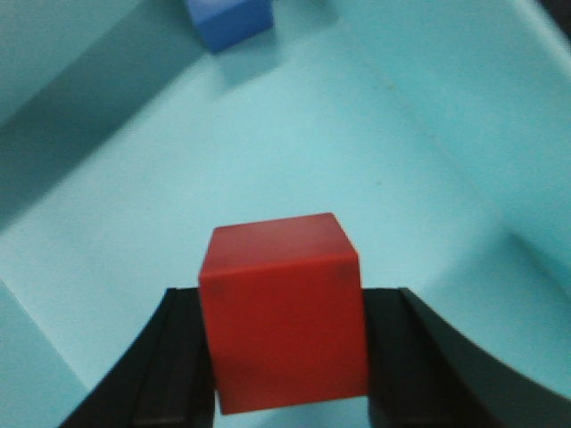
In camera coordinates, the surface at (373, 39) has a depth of 22.3 centimetres.
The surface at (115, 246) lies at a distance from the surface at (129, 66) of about 9.9 centimetres.
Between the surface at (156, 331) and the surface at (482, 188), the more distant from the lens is the surface at (482, 188).
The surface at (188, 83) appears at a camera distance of 24.1 centimetres.
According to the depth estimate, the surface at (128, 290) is 23.9 centimetres from the camera.
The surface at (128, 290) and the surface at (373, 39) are 18.4 centimetres apart.
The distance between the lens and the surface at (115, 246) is 24.0 centimetres.
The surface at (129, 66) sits 24.2 centimetres from the camera.
